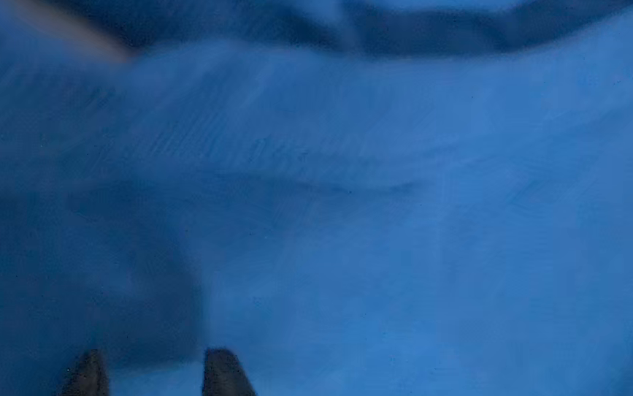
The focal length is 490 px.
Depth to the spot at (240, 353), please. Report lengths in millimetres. 105 mm
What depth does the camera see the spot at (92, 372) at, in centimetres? 8.5 cm
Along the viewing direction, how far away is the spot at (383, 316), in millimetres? 122 mm
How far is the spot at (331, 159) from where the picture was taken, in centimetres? 10.0 cm
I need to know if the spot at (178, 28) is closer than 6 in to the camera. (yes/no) yes
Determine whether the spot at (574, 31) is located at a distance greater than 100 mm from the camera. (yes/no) yes
